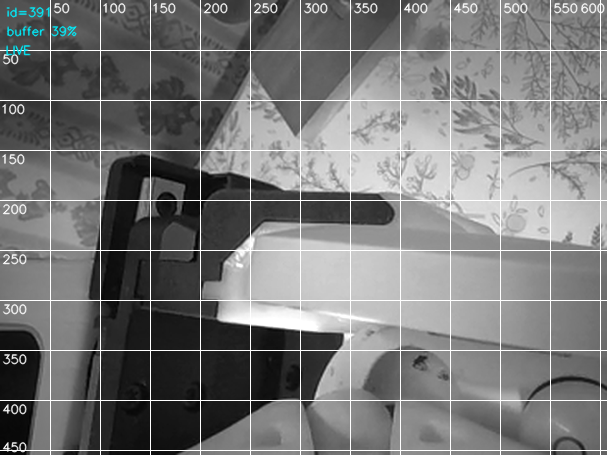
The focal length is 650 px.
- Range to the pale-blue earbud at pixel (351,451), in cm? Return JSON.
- {"value_cm": 8.2}
